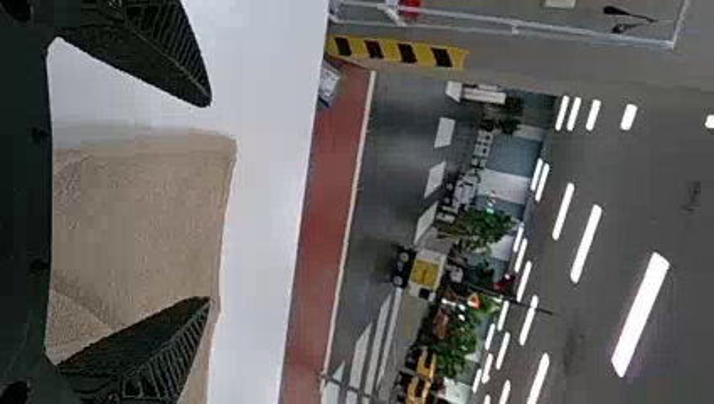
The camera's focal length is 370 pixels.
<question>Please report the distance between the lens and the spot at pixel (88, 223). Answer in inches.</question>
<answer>I'd say 10.7 inches.</answer>
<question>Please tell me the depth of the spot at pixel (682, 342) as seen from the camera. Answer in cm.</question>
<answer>About 274.8 centimeters from the camera.</answer>
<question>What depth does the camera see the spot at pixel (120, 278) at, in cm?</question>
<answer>It's roughly 30.7 centimeters from the lens.</answer>
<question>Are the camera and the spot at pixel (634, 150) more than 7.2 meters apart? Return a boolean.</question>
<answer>False</answer>
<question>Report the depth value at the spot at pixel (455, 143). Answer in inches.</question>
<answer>It's 350.5 inches away.</answer>
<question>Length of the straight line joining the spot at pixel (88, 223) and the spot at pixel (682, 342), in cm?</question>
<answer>Best guess: 379.9 centimeters.</answer>
